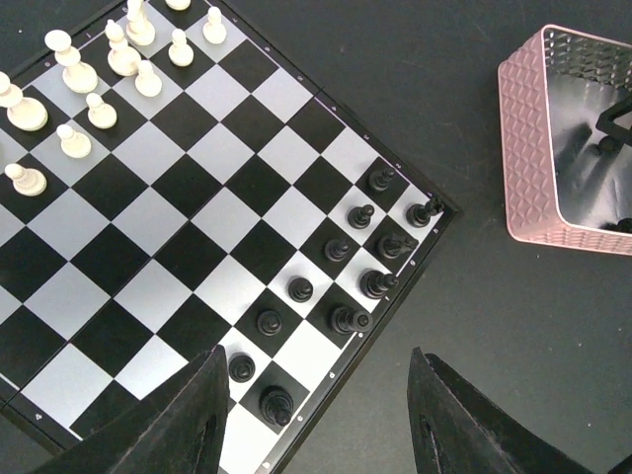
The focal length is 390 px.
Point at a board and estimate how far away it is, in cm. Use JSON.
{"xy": [159, 241], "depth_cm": 23.4}
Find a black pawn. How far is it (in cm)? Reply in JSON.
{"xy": [376, 283], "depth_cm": 25.2}
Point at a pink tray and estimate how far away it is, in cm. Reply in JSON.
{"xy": [558, 53], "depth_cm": 33.9}
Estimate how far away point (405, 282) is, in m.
0.269
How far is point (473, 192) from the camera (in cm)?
31.7
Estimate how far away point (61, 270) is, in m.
0.218
